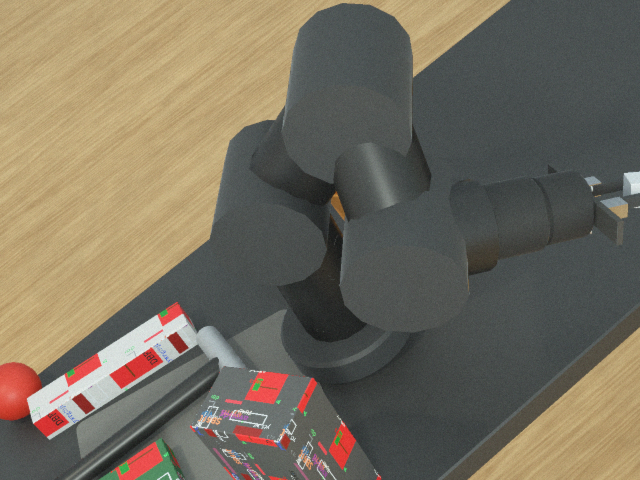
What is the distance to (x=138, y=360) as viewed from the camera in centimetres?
125.0

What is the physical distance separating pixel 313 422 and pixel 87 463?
0.34 m

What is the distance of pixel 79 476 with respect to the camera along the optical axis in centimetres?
117.2

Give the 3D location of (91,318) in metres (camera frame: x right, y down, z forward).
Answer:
(-0.505, 0.173, 2.464)

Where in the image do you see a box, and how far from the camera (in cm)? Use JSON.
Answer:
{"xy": [112, 371], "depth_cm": 124.5}

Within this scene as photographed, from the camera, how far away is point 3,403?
1.27 m

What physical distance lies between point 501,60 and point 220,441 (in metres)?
0.68

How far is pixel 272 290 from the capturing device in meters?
1.28

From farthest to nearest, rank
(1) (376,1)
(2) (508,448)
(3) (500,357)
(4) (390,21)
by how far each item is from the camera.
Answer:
(1) (376,1), (2) (508,448), (3) (500,357), (4) (390,21)

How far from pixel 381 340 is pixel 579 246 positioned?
0.737ft

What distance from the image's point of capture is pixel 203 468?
3.728 feet

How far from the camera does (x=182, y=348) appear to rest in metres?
1.26

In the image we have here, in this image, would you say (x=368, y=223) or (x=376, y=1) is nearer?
(x=368, y=223)

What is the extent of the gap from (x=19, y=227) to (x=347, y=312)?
1.91 meters

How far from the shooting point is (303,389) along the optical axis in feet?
3.06

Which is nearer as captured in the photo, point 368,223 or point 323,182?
point 368,223

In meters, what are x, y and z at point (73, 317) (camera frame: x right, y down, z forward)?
(-0.551, 0.173, 2.494)

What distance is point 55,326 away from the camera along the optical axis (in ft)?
8.20
